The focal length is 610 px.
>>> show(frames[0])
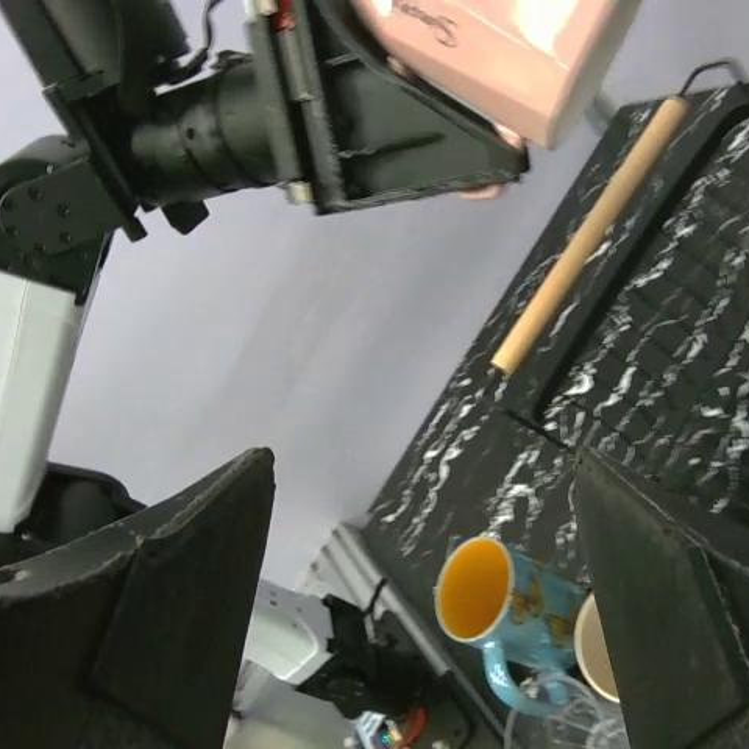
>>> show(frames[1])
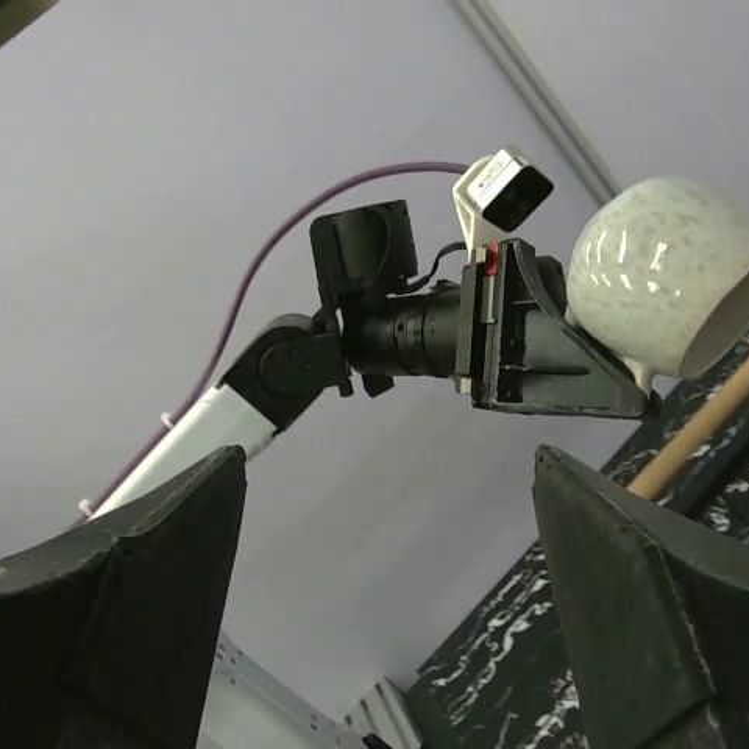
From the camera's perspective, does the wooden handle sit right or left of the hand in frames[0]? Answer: Right.
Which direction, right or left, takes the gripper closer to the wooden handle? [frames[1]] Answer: Right.
